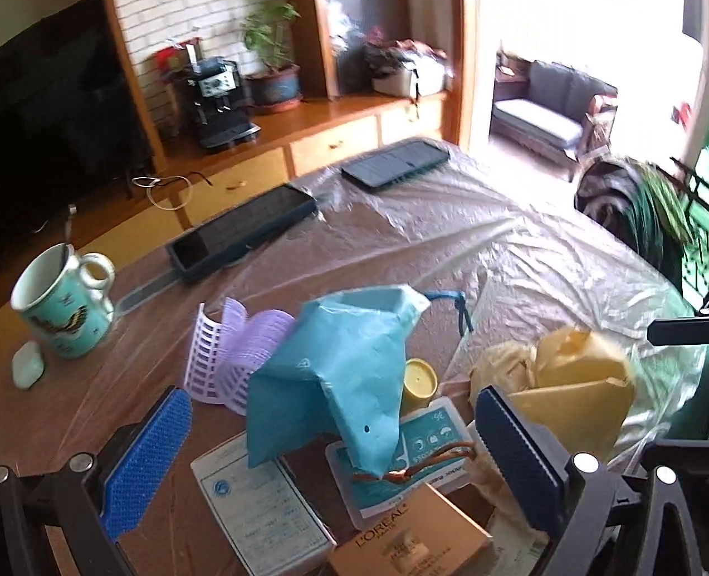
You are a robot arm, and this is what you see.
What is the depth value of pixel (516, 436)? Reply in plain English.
Relative to the camera, pixel (516, 436) sits at a depth of 81 mm.

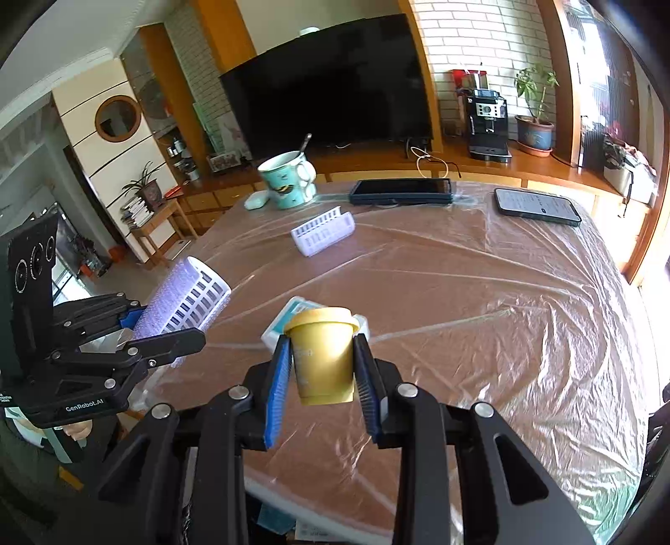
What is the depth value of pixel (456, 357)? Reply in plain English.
Relative to the camera, pixel (456, 357) sits at a depth of 181 mm.

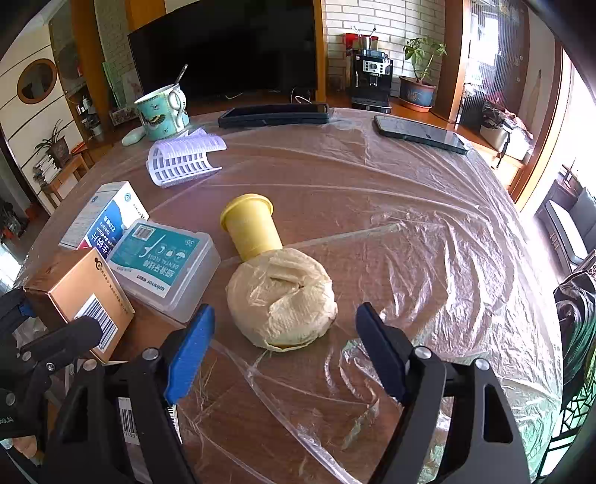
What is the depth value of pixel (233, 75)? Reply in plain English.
Relative to the camera, pixel (233, 75) sits at a depth of 1087 mm.

